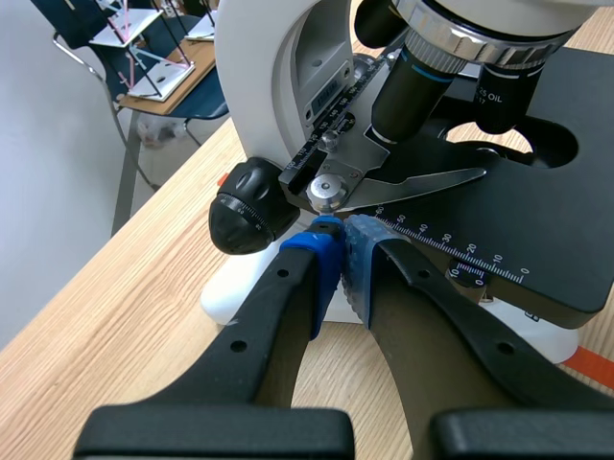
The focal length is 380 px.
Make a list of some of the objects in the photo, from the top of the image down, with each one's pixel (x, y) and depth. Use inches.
1. blue chair: [75, 22], 36.1 in
2. wooden board: [201, 54], 44.5 in
3. clear plastic bag: [153, 131], 66.3 in
4. microscope: [484, 141], 15.9 in
5. red tape strip: [591, 364], 10.9 in

